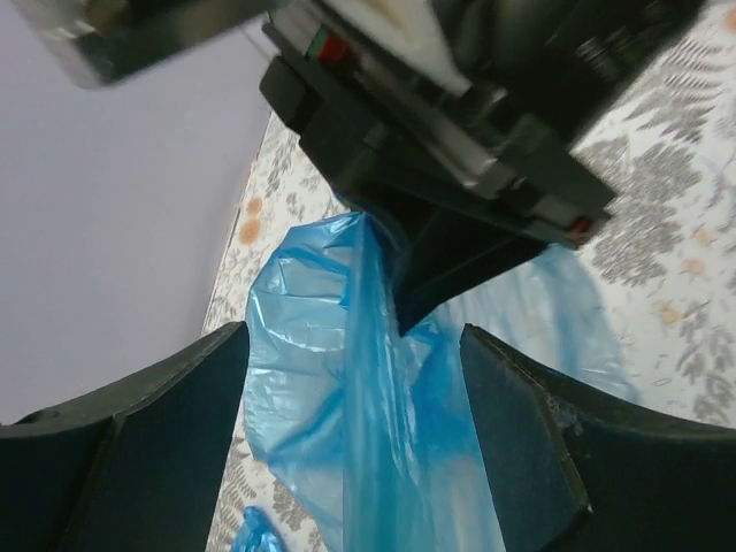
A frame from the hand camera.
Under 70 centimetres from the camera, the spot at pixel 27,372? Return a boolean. True
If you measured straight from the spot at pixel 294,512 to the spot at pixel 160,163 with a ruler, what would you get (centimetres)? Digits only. 45.1
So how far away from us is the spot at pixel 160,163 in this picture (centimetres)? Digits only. 58.0
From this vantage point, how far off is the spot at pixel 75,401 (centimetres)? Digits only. 8.2
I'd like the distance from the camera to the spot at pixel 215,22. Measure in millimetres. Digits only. 67
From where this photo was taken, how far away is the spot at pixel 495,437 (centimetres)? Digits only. 11.4
